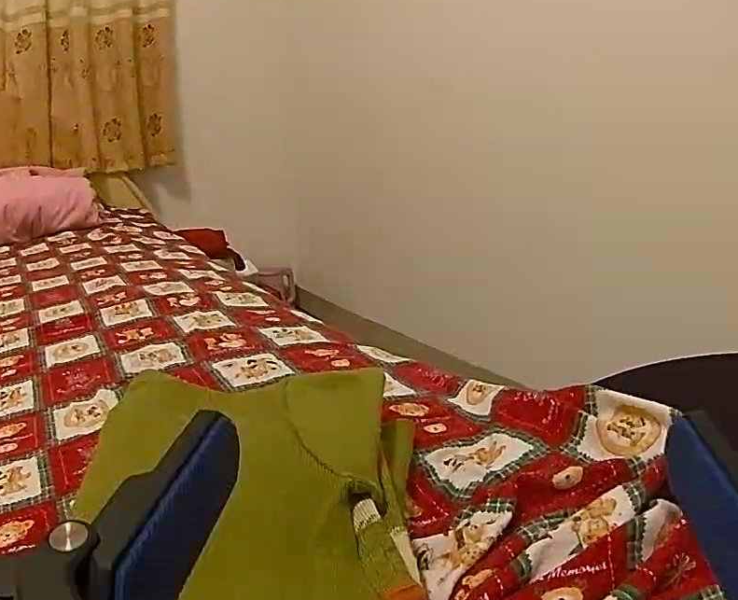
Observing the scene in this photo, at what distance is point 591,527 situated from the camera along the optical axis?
0.296 m

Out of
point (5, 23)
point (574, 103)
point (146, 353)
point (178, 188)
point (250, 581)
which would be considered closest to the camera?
point (250, 581)

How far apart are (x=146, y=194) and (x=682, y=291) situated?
1854 mm

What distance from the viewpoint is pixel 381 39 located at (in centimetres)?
172.2

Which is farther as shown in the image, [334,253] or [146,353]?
[334,253]

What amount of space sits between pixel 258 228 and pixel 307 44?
2.544 feet

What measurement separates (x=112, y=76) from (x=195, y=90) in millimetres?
370

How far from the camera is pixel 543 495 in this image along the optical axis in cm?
34.4

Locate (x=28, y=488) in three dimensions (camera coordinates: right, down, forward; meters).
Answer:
(-0.279, 0.154, 0.387)

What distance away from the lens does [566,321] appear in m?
1.383

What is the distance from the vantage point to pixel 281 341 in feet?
2.179

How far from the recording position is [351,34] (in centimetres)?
185.3

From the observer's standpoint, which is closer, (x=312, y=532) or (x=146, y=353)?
(x=312, y=532)

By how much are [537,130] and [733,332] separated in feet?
2.202

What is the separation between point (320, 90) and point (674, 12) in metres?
1.409

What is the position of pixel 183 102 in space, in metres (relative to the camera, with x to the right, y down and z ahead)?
(-0.749, -0.755, 2.078)

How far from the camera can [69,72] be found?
172.2 cm

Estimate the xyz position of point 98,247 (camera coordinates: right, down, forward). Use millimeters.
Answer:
(-597, -103, 1156)

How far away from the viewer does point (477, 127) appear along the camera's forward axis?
1474 millimetres

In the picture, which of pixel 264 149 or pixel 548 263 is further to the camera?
pixel 264 149

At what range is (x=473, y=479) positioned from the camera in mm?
388

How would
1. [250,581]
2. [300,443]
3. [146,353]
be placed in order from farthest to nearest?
1. [146,353]
2. [300,443]
3. [250,581]

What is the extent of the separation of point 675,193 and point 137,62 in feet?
6.066
